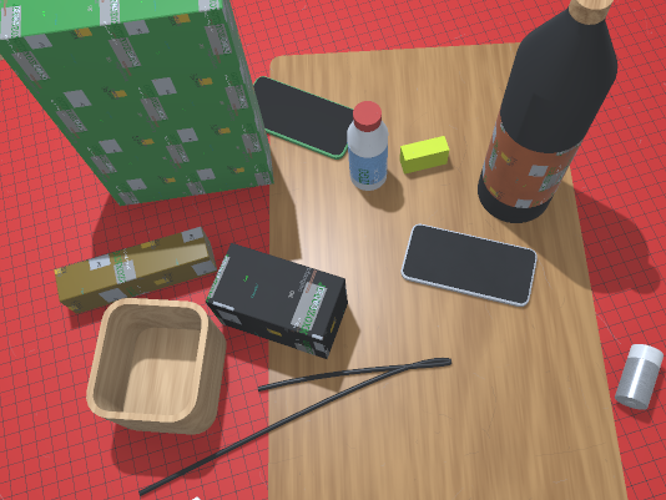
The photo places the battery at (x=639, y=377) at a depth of 66.9 cm.
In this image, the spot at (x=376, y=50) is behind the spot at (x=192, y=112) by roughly 21.9 cm.
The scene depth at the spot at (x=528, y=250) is 75.8 cm.
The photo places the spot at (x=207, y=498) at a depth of 67.9 cm.
